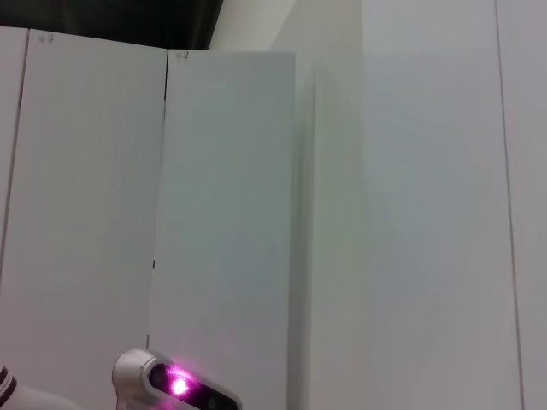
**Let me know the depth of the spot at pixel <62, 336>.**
Depth: 1.34 m.

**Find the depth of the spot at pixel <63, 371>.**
Looks like 1.33 m.

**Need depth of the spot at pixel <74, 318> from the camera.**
1.35 m, roughly.

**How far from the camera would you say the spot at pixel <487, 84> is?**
Around 0.63 m.

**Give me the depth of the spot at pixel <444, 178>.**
About 0.70 m from the camera.

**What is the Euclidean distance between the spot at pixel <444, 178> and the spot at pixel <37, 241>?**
That's roughly 1.08 m.

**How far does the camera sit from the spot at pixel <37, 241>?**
I'd estimate 1.36 m.

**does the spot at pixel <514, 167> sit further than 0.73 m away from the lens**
No.

